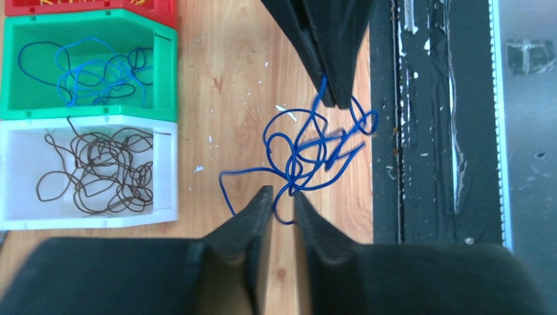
Measure how far pixel (x=351, y=41) and pixel (x=250, y=291) are from each other.
A: 6.1 cm
B: 11.6 cm
C: 3.2 cm
D: 1.7 cm
-> B: 11.6 cm
camera to pixel (x=111, y=299) longer than camera to pixel (x=348, y=103)?
A: No
B: Yes
-> A: No
How far off is pixel (x=351, y=41) from whoever took this picture?
A: 13.2 cm
B: 23.0 cm
-> A: 13.2 cm
How much distance separates the camera from pixel (x=250, y=291)?
A: 3.6 cm
B: 6.5 cm
-> B: 6.5 cm
